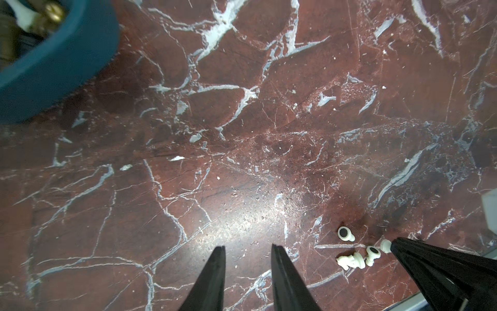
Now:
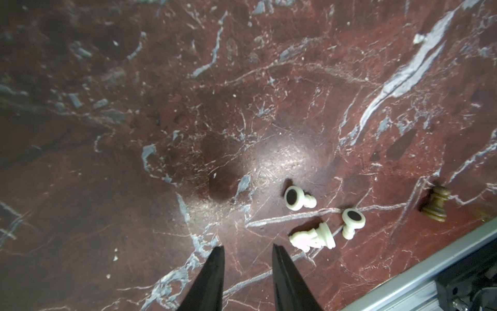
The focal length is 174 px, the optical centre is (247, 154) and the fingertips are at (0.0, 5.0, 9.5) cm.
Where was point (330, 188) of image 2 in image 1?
[361, 231]
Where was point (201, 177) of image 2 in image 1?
[298, 214]
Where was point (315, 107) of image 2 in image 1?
[358, 186]
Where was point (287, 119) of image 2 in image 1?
[344, 190]
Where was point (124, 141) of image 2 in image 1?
[269, 189]
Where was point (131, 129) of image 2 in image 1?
[274, 185]
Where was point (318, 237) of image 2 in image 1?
[354, 260]
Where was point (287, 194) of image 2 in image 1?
[340, 230]
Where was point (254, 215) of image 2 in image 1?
[319, 241]
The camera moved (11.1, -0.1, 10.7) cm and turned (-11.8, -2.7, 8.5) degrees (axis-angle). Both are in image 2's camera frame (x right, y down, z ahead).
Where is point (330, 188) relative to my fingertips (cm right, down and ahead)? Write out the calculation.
Match in image 1: (361, 231)
Lens distortion: small
Corrected for the turn = (361, 231) rotated by (11.8, 2.7, -8.5) degrees = (373, 176)
Shift in x = 373 − 330 = 43 px
Pixels from centre = 373 − 247 = 126 px
Depth = (focal length × move right − pixels from centre × move ahead) / shift = (174 × 11.1 − 126 × 10.7) / 43 = (1931.4 − 1348.2) / 43 = 583.2 / 43 = 13.6 cm
Right of the camera ≈ 6.4 cm
Down from the camera ≈ 2.4 cm
From the fingertips = (right, down, depth) − fingertips = (6.4, 2.4, 13.6) − (0.0, 5.0, 9.5) = (6.4, -2.6, 4.1) cm
If I closed now, would that point be between the fingertips? no
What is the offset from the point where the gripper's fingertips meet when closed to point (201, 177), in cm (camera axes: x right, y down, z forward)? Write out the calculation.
Match in image 1: (298, 214)
Lens distortion: small
Corrected for the turn = (298, 214) rotated by (11.8, 2.7, -8.5) degrees = (310, 168)
Shift in x = 310 − 201 = 109 px
Pixels from centre = 310 − 247 = 63 px
Depth = (focal length × move right − pixels from centre × move ahead) / shift = (174 × 11.1 − 63 × 10.7) / 109 = (1931.4 − 674.1) / 109 = 1257.3 / 109 = 11.5 cm
Right of the camera = (x − centre x) × depth / focal length = (201 − 247) × 11.5 / 174 = -3.0 cm
Down from the camera = (y − centre y) × depth / focal length = (177 − 154) × 11.5 / 174 = 1.5 cm
From the fingertips = (right, down, depth) − fingertips = (-3.0, 1.5, 11.5) − (0.0, 5.0, 9.5) = (-3.0, -3.5, 2.0) cm
If I closed now, would that point be between the fingertips? no
